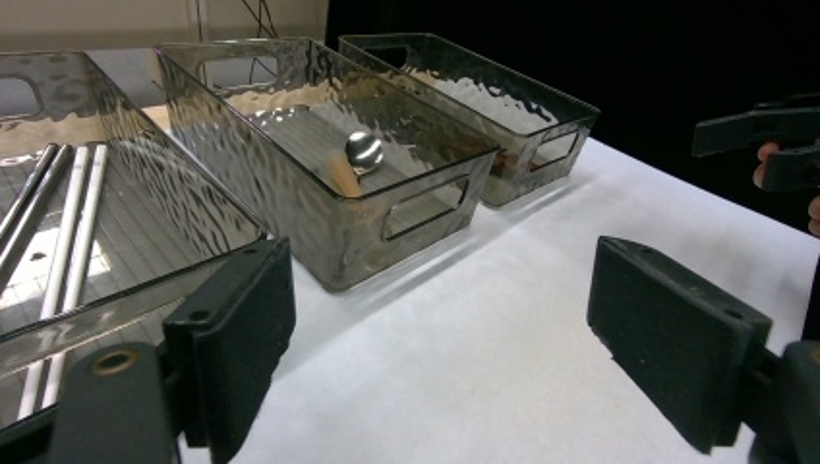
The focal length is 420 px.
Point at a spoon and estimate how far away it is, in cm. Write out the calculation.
Pixel: (362, 147)
Opposite edges: (354, 132), (372, 168)
Apparent span = sqrt((372 - 354)**2 + (168 - 132)**2) = 40 px
Actual span ~ 3.6 cm
Depth = focal length * actual span / apparent span = 420 * 3.6 / 40 = 37.8 cm
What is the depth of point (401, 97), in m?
0.373
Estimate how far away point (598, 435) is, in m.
0.229
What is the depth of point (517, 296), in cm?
30.5
